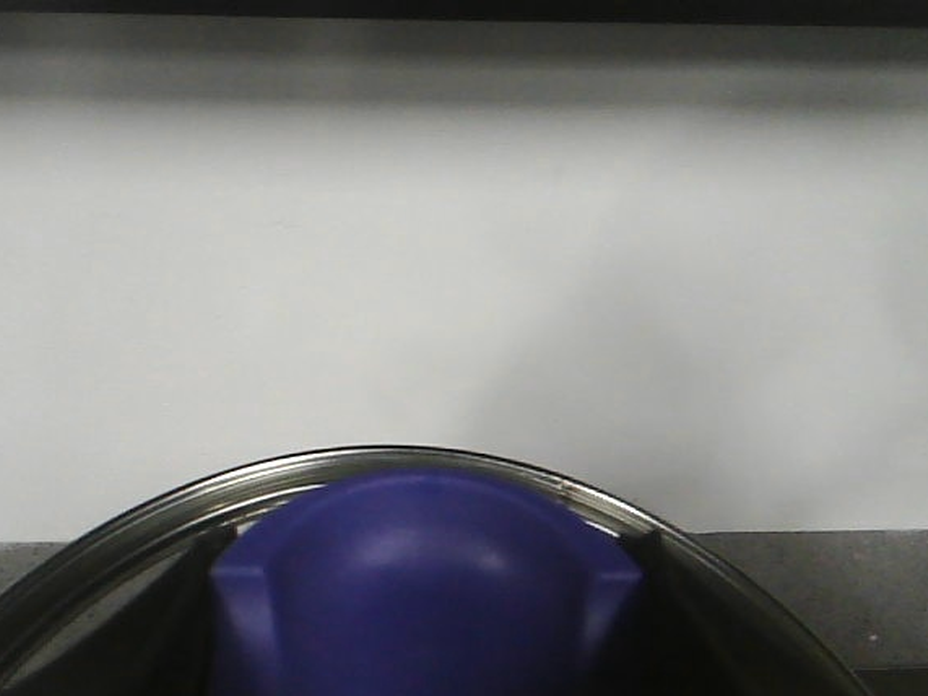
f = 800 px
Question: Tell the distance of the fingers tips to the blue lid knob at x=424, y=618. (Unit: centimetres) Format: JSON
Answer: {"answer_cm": 0.8}

